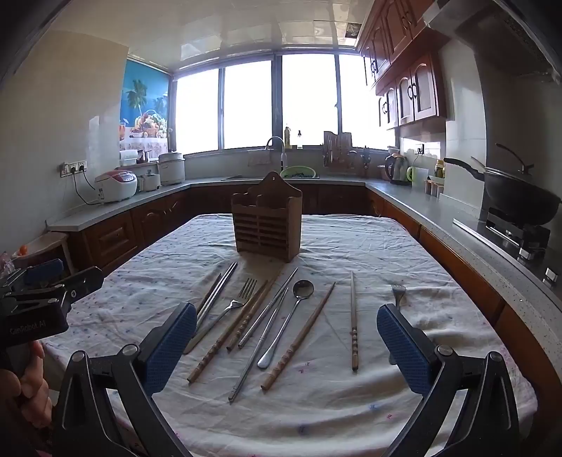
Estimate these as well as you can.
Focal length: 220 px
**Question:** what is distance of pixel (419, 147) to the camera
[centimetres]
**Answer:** 151.8 cm

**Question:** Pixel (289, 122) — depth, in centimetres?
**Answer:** 208.4 cm

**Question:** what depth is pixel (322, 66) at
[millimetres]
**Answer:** 1785 mm

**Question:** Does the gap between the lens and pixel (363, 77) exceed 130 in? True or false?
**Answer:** False

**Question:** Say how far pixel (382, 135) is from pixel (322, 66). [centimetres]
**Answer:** 102.9 cm

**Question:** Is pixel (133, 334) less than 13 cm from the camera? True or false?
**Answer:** False

